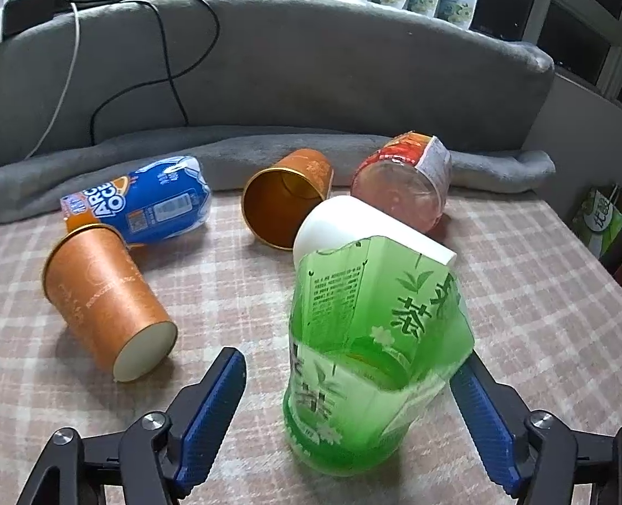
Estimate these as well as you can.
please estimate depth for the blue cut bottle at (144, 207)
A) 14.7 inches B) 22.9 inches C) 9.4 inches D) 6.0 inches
C)
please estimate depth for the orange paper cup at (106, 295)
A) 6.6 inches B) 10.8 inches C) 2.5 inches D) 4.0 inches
A)
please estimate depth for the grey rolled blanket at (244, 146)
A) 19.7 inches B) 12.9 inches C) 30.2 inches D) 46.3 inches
B)
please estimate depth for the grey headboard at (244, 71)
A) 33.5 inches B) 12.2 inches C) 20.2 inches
B)
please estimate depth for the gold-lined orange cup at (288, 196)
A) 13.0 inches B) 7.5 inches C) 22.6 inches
A)
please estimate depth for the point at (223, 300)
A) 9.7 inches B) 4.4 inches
A)
